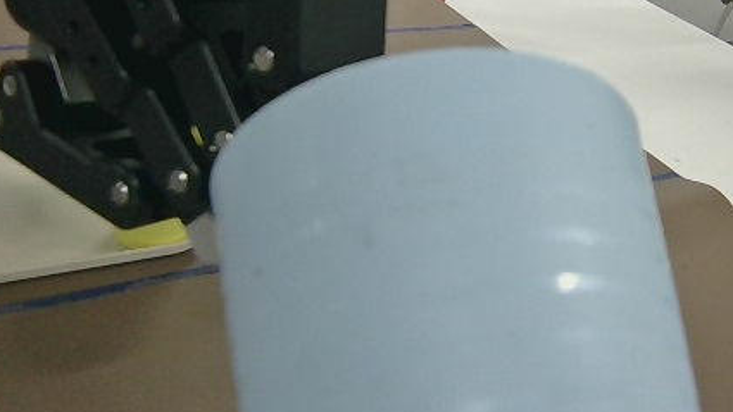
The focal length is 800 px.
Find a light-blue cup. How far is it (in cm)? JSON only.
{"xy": [456, 331], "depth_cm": 11.0}
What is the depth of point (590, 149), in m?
0.13
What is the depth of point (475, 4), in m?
1.53
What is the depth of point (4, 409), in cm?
43.9
